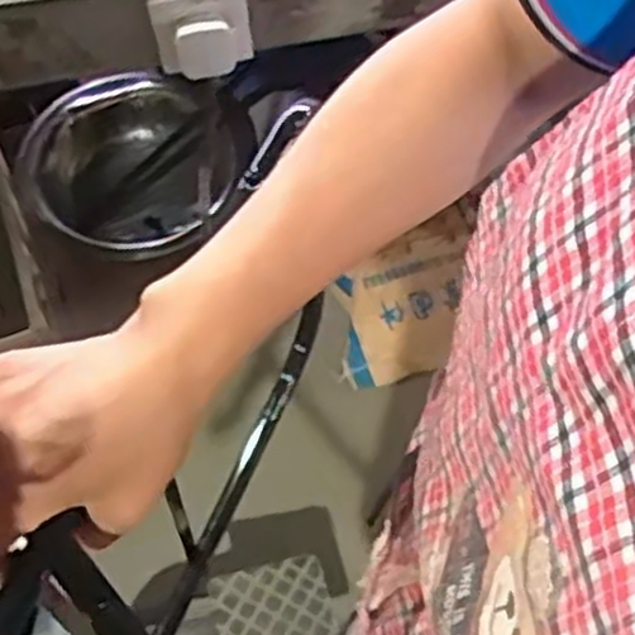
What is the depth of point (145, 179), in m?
1.580
